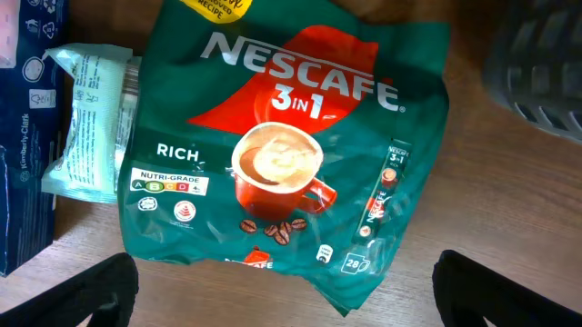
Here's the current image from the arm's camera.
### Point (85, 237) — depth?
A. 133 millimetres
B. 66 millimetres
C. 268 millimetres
C.

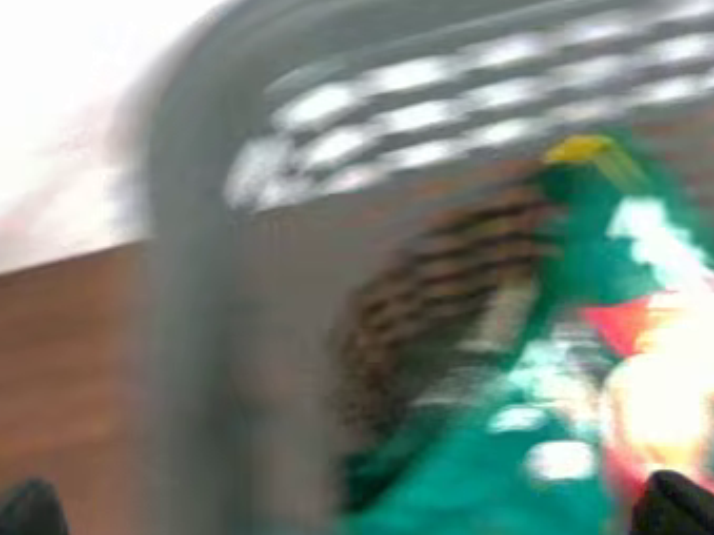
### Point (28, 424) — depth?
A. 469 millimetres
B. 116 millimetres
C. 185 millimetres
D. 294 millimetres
A.

